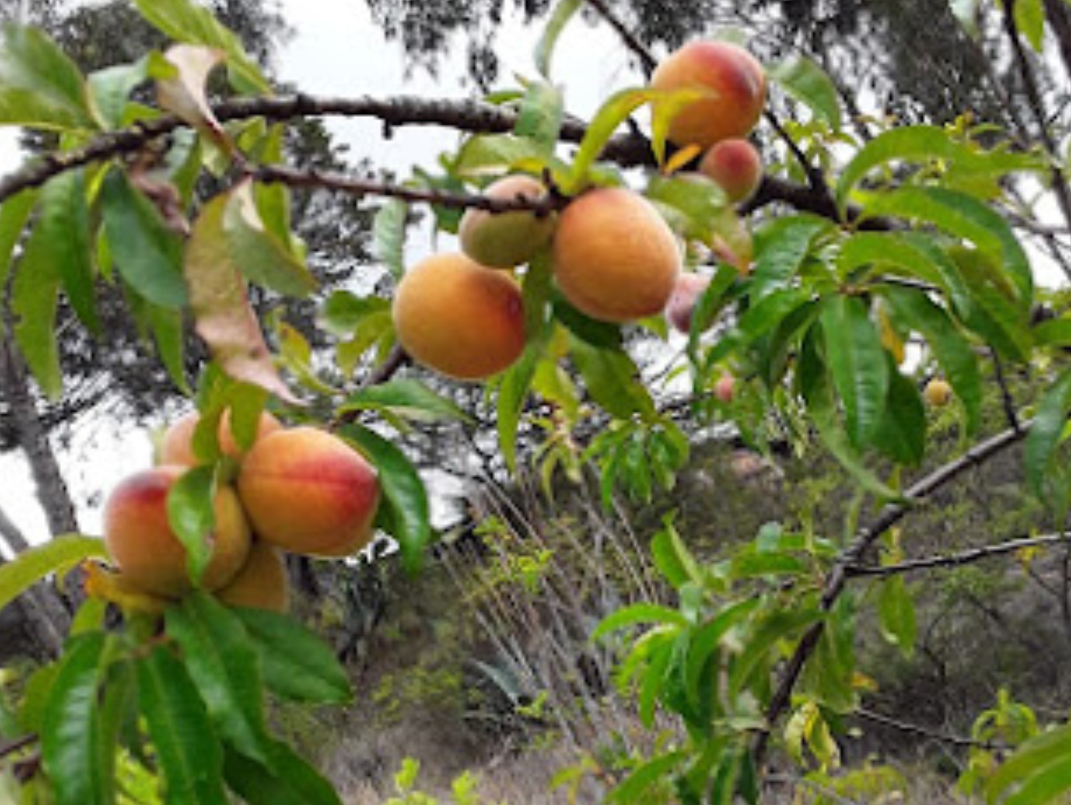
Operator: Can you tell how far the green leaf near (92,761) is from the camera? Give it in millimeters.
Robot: I'd say 713 mm.
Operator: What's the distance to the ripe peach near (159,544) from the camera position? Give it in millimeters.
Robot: It's roughly 755 mm from the lens.
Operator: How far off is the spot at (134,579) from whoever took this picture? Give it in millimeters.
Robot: The camera is 765 mm from the spot at (134,579).
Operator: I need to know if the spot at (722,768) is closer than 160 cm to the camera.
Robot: yes
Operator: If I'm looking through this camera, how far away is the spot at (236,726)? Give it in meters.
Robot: About 0.722 m from the camera.
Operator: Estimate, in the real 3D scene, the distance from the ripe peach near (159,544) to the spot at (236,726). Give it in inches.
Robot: Roughly 3.5 in.
